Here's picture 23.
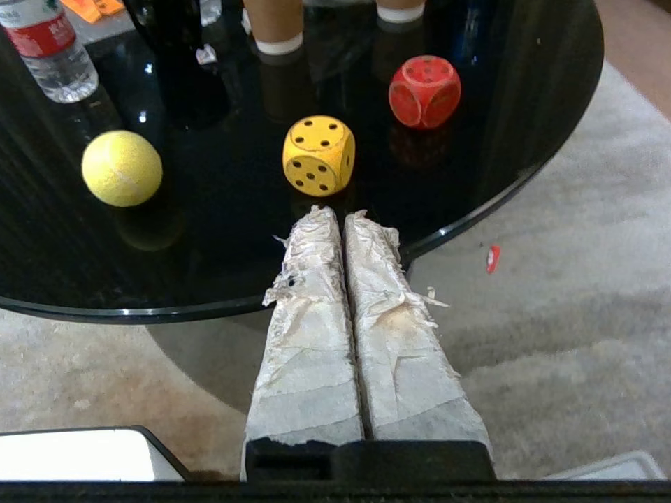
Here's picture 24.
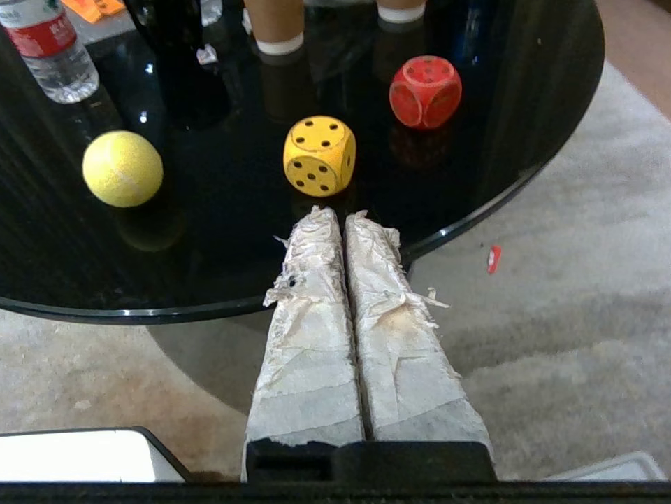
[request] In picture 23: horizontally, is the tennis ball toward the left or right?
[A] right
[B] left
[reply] [B] left
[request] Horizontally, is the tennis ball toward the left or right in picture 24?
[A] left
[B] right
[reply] [A] left
